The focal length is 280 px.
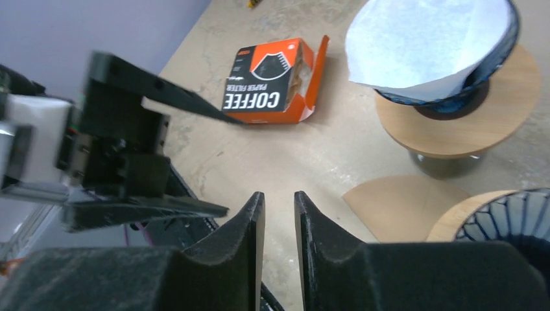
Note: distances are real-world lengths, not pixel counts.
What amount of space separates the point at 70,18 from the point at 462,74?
73.6 cm

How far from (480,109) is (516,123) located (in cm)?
2.6

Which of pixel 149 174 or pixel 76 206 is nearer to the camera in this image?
pixel 76 206

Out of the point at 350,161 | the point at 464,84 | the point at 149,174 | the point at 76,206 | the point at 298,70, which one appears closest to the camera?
the point at 464,84

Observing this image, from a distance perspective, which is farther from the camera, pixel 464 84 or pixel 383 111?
pixel 383 111

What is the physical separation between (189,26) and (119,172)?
0.629 meters

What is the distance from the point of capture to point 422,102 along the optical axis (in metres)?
0.200

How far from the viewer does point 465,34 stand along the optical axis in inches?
6.31

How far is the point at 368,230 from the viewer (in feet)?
1.201

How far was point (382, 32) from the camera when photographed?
8.14 inches

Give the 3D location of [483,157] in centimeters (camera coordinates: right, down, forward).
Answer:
(24.6, -0.3, 33.7)

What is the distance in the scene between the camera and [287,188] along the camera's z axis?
0.439 meters

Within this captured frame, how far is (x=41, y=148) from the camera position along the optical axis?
0.203m

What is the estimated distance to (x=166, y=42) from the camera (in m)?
0.732

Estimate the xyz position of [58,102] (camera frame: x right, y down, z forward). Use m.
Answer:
(-0.162, -0.042, 0.204)

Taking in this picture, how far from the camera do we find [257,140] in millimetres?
500

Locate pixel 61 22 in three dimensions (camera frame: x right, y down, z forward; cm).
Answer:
(-45.7, -28.6, 58.1)

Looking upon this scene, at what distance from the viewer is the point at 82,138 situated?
0.719 ft

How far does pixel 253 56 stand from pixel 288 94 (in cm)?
11.9

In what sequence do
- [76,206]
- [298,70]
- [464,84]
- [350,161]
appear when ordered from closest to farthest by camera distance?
[464,84], [76,206], [350,161], [298,70]

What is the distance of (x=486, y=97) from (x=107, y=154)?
31.7cm

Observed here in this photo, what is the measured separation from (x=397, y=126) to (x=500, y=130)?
74 mm

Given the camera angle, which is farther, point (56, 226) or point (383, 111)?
point (56, 226)
